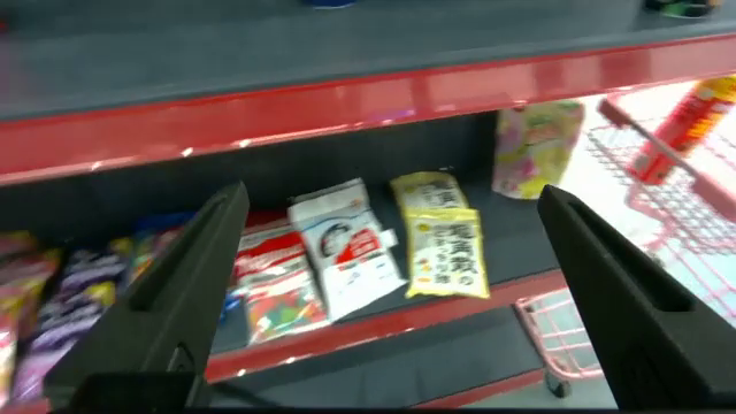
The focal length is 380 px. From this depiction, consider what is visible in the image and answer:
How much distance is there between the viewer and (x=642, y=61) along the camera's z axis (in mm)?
344

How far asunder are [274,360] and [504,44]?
1.733ft

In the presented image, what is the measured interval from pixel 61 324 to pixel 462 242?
0.663 meters

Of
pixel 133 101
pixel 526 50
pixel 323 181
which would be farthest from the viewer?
pixel 323 181

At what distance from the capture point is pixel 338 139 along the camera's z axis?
2.309 feet

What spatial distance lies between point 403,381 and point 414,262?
0.428 meters

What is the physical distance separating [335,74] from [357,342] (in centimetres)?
44.8

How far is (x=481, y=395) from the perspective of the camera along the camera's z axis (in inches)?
36.82

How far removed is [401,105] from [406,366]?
794 millimetres

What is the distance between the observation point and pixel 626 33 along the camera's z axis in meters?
0.334

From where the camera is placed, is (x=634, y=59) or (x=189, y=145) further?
(x=634, y=59)

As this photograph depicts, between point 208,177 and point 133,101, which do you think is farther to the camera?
point 208,177

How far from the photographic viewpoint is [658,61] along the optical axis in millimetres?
349

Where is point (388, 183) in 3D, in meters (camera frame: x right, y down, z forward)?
(0.046, -0.064, 0.809)

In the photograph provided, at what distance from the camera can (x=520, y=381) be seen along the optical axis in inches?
37.53

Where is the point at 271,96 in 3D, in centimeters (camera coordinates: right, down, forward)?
(-7.2, -9.0, 28.7)

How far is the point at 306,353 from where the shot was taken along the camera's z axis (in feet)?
1.937

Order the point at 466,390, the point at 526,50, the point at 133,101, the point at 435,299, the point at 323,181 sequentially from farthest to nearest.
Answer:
the point at 466,390
the point at 323,181
the point at 435,299
the point at 526,50
the point at 133,101

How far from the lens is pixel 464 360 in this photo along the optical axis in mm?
955

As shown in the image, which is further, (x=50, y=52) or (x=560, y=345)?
(x=560, y=345)

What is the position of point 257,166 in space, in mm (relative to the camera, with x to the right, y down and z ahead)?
(-202, -87, 693)

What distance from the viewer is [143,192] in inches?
26.30

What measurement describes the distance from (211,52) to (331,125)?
0.133m
